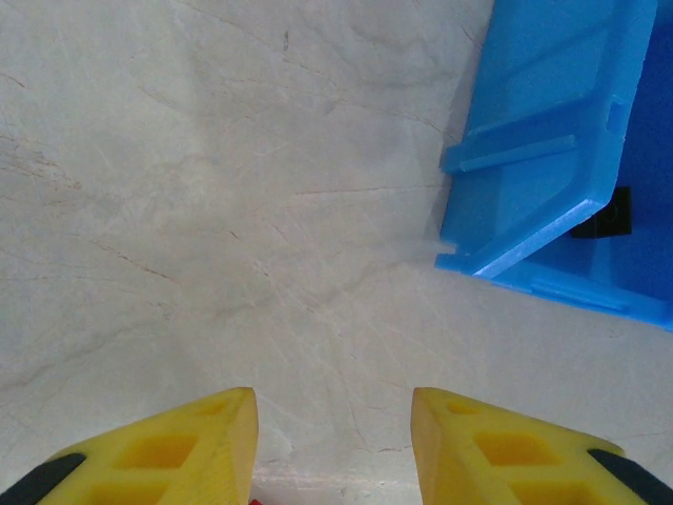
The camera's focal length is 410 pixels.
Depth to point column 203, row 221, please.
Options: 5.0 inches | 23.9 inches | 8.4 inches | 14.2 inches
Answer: 8.4 inches
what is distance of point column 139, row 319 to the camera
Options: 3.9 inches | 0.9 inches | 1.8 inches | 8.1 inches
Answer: 8.1 inches
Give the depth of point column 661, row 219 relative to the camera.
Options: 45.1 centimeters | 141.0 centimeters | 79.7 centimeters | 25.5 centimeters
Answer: 25.5 centimeters
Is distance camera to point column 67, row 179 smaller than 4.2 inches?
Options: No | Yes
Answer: No
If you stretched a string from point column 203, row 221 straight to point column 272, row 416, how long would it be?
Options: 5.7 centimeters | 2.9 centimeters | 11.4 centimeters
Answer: 11.4 centimeters
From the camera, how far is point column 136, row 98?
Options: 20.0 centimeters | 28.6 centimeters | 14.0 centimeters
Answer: 20.0 centimeters
